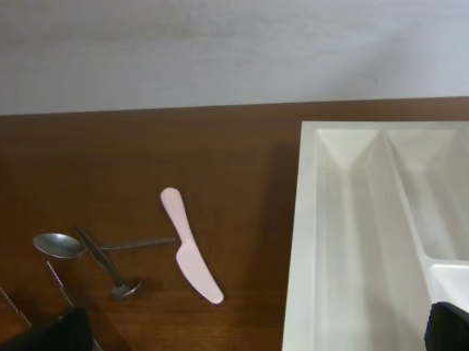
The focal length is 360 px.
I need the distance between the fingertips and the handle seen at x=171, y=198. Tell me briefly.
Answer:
325 millimetres, roughly.
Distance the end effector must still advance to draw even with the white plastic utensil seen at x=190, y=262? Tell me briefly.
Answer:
Something like 193 millimetres.
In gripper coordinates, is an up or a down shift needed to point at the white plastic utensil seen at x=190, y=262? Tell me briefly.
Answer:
Shift down.
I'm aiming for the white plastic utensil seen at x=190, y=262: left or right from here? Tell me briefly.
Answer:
Left, that's it.
